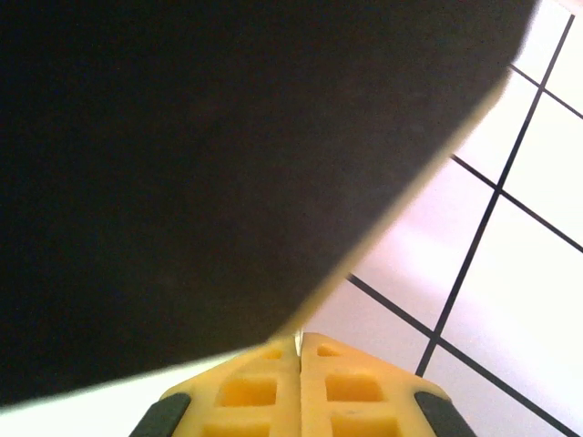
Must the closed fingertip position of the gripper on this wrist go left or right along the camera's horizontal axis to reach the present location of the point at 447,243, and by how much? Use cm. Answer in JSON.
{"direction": "right", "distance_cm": 8.1}

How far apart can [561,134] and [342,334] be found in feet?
0.685

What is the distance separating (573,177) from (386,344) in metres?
0.174

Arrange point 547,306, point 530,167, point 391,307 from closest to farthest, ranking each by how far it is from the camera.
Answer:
1. point 391,307
2. point 547,306
3. point 530,167

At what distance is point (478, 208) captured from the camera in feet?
0.668

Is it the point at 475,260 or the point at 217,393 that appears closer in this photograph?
the point at 217,393

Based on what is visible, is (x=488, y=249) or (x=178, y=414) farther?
(x=488, y=249)

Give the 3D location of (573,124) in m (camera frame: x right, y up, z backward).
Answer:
(0.195, 0.068, -0.247)

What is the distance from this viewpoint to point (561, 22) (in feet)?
0.923

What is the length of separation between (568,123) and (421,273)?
0.169 meters

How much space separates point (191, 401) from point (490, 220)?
0.195 metres

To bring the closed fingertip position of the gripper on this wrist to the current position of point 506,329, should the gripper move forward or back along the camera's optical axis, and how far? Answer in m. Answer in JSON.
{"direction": "forward", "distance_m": 0.090}

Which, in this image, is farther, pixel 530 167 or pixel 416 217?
pixel 530 167

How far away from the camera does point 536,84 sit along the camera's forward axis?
0.251 meters

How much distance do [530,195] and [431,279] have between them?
0.094m

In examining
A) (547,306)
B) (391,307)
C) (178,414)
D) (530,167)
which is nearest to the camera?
(178,414)

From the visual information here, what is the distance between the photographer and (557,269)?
0.667 feet

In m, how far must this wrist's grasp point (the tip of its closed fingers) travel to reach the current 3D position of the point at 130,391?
0.082

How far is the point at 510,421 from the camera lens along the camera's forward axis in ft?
0.551

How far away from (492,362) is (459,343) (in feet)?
0.064

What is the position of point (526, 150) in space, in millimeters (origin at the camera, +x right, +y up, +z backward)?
(150, 46, -227)

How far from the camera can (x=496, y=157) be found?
0.220 meters

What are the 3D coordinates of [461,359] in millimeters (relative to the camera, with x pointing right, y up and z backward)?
(82, -66, -172)

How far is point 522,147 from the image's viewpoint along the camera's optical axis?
0.227 metres

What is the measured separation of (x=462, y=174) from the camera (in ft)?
0.685

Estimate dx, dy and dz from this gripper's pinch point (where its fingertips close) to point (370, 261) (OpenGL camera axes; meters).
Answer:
(0.037, 0.015, -0.084)

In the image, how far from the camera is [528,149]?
0.749 feet
